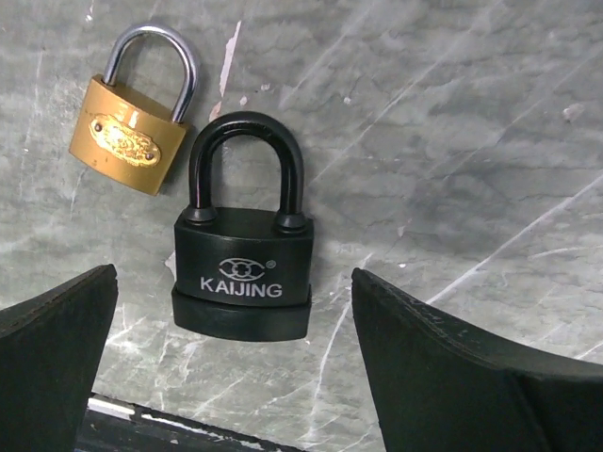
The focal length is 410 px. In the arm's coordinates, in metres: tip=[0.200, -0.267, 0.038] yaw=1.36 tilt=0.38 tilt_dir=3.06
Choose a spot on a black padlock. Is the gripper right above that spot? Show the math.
Black padlock: at (244, 268)
Where the gripper would land: (232, 273)
Gap right in the picture ≈ 0.005 m
Gap up in the picture ≈ 0.002 m
Picture right, in the arm's axes = (cos(yaw), sin(yaw)) = (cos(1.36), sin(1.36)) = (0.209, 0.978)
Picture up, in the arm's axes = (-sin(yaw), cos(yaw)) = (-0.978, 0.209)
Move = gap right · picture right + gap up · picture up = 0.005 · (0.209, 0.978) + 0.002 · (-0.978, 0.209) = (-0.001, 0.005) m
Target = tip + move = (0.200, -0.267) + (-0.001, 0.005) = (0.199, -0.262) m
Length of the move = √((-0.001)² + 0.005²) = 0.005 m
Lined up (within 0.02 m)? 0.005 < 0.02, so yes
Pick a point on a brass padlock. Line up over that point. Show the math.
Brass padlock: at (127, 137)
Where the gripper would land: (232, 273)
Gap right in the picture ≈ -0.038 m
Gap up in the picture ≈ 0.046 m
Picture right, in the arm's axes = (cos(yaw), sin(yaw)) = (cos(1.36), sin(1.36)) = (0.209, 0.978)
Picture up, in the arm's axes = (-sin(yaw), cos(yaw)) = (-0.978, 0.209)
Move = gap right · picture right + gap up · picture up = -0.038 · (0.209, 0.978) + 0.046 · (-0.978, 0.209) = (-0.053, -0.028) m
Target = tip + move = (0.200, -0.267) + (-0.053, -0.028) = (0.147, -0.295) m
Length of the move = √((-0.053)² + (-0.028)²) = 0.060 m
Lined up to begin with (within 0.02 m)? 0.060 ≥ 0.02, so no
